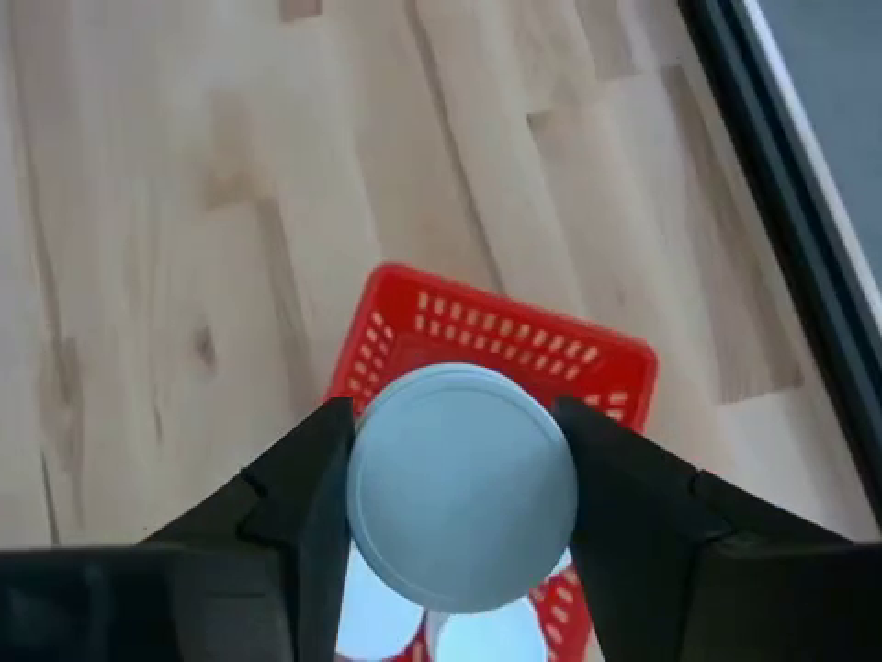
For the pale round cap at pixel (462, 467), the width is 34mm.
